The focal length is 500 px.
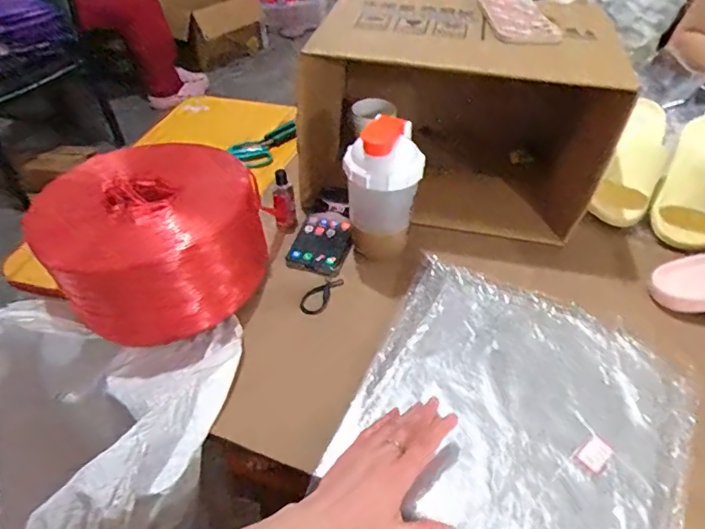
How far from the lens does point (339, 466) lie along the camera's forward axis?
48.1 centimetres

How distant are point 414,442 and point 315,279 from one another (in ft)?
0.882

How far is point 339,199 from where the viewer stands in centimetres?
78.1

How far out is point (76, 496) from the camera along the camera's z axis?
48.0cm

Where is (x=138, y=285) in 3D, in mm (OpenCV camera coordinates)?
(-228, 23, 533)

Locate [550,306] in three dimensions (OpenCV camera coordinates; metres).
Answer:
(0.256, 0.055, 0.646)

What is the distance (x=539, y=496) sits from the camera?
477mm

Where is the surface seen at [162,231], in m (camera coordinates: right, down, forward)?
(-0.210, -0.037, 0.551)

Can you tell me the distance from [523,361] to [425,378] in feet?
0.397

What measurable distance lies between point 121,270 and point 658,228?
2.435ft

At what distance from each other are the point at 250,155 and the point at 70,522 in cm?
63.8

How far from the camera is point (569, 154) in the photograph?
66.1 cm

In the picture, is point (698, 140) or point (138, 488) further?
point (698, 140)

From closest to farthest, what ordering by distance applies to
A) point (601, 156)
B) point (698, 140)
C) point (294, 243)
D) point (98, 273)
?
point (98, 273) → point (601, 156) → point (294, 243) → point (698, 140)

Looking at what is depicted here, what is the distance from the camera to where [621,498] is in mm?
475

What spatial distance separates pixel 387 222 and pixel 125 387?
374 mm

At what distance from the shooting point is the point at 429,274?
2.213 ft

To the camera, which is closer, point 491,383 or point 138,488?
point 138,488

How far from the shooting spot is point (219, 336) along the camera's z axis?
23.54 inches

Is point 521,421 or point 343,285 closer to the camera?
point 521,421

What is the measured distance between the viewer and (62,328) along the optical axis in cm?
60.3

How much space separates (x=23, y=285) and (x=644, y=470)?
80.3 cm

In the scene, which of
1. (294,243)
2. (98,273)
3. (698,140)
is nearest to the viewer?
(98,273)
